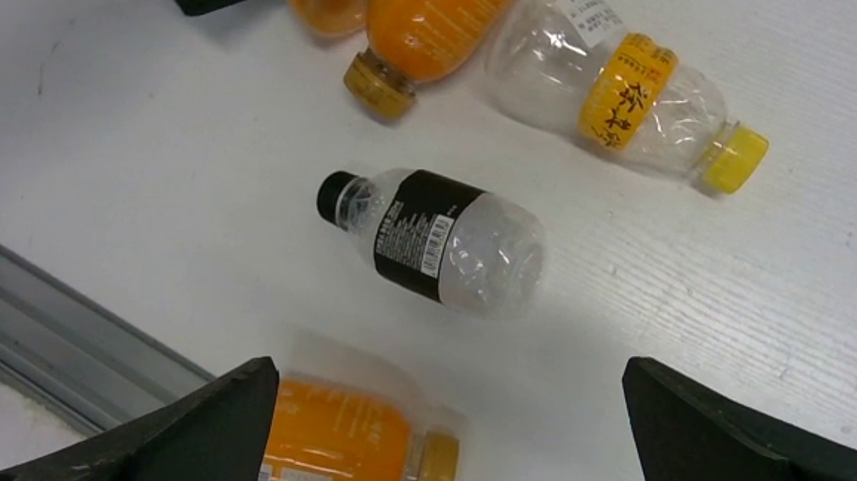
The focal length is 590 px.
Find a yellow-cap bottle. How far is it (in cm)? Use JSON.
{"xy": [627, 92], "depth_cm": 27.7}
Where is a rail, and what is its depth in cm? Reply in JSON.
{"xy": [63, 319], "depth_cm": 40.9}
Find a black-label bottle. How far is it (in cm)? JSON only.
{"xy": [434, 242], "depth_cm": 28.3}
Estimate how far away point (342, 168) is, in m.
0.37
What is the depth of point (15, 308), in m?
0.42
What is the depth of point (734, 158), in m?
0.28
